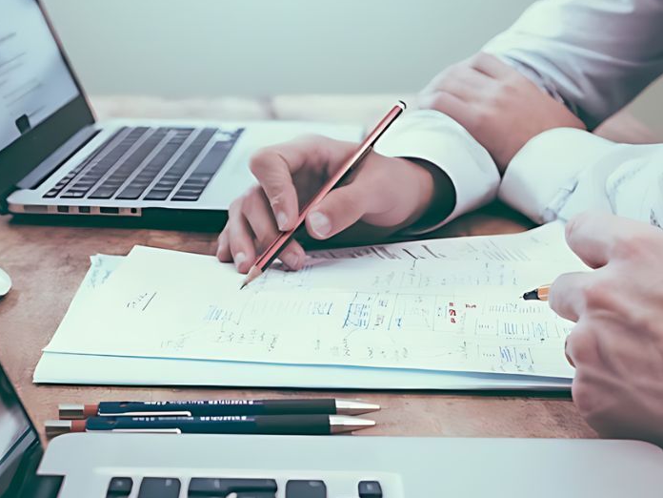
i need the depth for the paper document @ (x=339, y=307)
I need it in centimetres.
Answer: 62.5 cm.
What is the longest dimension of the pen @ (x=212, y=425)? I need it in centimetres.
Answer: 14.6 cm.
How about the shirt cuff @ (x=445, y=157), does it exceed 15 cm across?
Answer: Nope.
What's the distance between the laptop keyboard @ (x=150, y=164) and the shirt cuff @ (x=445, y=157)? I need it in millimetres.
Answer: 215 mm.
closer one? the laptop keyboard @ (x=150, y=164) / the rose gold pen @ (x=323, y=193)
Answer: The rose gold pen.
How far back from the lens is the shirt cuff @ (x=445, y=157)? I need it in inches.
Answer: 30.7 in.
